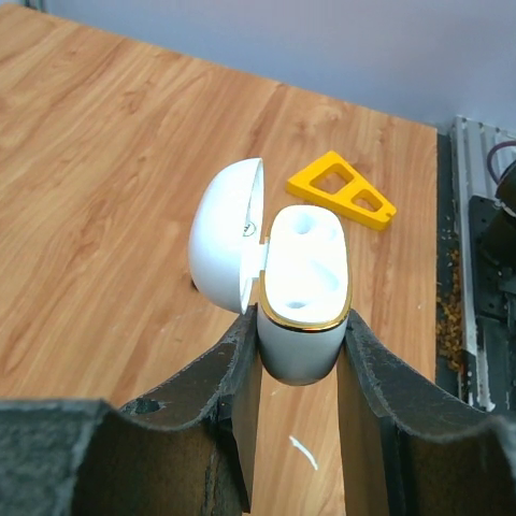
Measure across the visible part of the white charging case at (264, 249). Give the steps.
Actual size ≈ 5.1 cm
Edges: (209, 185), (341, 339)
Size in the image = √((341 − 209)² + (339 − 185)²) = 203 px
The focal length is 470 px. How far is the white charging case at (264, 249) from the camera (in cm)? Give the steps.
Depth = focal length × actual size / size in the image = 470 × 5.1 / 203 = 11.8 cm
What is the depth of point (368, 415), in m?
0.086
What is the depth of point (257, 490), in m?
0.349
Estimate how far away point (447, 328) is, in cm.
50.3
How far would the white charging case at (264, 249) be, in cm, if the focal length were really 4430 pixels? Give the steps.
Depth = focal length × actual size / size in the image = 4430 × 5.1 / 203 = 111.3 cm
